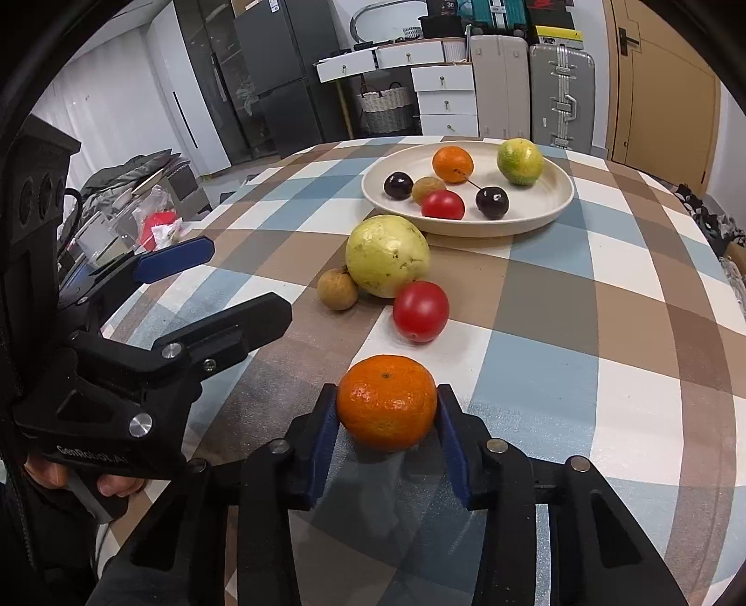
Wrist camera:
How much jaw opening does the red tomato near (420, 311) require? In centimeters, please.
3.6 cm.
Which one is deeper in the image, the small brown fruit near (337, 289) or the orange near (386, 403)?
The small brown fruit.
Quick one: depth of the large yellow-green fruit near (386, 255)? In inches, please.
6.5 in.
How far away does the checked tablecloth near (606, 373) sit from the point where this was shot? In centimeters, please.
13.6 cm.
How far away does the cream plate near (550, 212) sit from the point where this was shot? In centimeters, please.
19.1 cm.
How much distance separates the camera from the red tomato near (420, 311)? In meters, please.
0.159 m.
